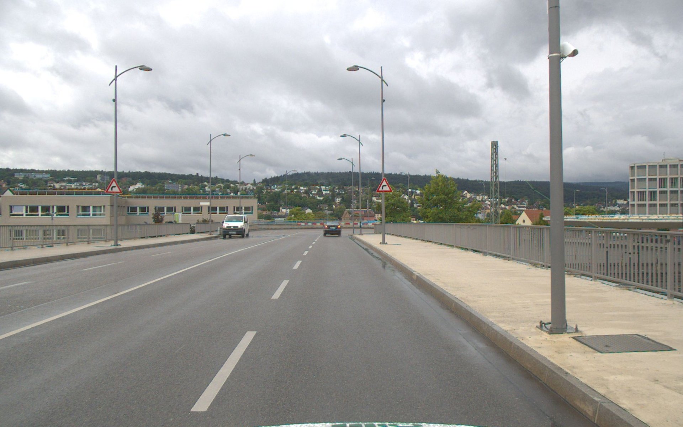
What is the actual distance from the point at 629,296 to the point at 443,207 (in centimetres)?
4458

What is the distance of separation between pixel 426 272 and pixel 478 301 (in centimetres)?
461

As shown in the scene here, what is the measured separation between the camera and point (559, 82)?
21.9ft

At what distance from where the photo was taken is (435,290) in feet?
36.6

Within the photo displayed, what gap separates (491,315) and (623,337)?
73.0 inches

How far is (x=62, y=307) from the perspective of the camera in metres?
9.22

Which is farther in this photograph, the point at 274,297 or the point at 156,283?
the point at 156,283

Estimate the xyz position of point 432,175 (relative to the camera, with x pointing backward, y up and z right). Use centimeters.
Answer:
(-5455, 311, 806)

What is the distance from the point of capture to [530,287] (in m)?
10.3

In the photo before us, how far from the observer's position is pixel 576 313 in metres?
7.66

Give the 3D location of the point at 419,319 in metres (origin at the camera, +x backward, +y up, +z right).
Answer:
(-8.26, -1.49, 1.05)

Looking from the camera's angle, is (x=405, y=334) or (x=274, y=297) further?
(x=274, y=297)

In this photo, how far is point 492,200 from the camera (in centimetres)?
4612

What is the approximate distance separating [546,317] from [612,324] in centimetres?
81

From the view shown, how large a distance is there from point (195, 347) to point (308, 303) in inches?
140

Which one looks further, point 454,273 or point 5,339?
point 454,273

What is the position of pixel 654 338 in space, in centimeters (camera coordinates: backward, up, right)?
(-615, -131, 329)

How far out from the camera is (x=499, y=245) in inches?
687

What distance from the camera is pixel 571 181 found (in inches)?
258

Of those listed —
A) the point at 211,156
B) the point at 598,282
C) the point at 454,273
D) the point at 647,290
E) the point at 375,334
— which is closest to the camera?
the point at 375,334

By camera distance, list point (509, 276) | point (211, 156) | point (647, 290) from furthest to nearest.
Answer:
point (211, 156) → point (509, 276) → point (647, 290)

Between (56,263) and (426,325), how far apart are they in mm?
15293

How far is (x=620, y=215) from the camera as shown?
67.7 metres
